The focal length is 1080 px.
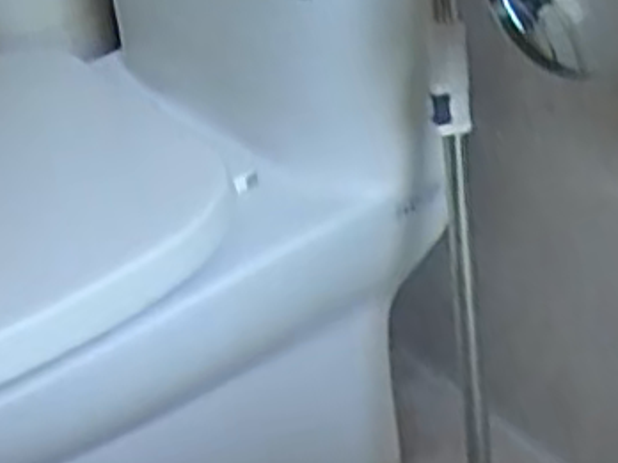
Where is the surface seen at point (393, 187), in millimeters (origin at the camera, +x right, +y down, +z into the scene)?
(65, -34, 831)

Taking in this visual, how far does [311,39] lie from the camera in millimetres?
865

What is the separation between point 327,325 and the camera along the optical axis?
0.891m

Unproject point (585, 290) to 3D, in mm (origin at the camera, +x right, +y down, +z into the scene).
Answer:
(252, 54, 971)

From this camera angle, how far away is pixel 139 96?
0.883 m

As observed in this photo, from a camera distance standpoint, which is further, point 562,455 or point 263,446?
point 562,455

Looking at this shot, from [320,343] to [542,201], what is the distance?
8.85 inches

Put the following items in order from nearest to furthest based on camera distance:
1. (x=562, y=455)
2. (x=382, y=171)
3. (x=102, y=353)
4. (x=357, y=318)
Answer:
(x=102, y=353)
(x=382, y=171)
(x=357, y=318)
(x=562, y=455)

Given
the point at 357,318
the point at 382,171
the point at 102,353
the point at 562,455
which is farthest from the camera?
the point at 562,455

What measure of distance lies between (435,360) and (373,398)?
0.136 metres

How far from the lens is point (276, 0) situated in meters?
0.794

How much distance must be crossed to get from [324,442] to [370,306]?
0.149 meters

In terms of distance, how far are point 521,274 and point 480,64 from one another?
0.275m

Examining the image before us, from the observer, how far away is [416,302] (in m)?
1.055

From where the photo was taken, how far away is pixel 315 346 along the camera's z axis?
898 mm

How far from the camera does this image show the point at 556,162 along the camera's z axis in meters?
0.867

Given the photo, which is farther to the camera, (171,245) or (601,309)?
(601,309)

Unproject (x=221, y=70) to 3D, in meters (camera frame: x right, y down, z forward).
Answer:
(-0.080, -0.147, 0.982)

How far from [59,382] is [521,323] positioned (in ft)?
1.604

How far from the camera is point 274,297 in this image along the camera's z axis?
80.9 cm

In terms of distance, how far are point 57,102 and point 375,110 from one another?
0.270 metres

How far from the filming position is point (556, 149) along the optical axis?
0.856 metres

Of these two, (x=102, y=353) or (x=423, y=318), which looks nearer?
(x=102, y=353)
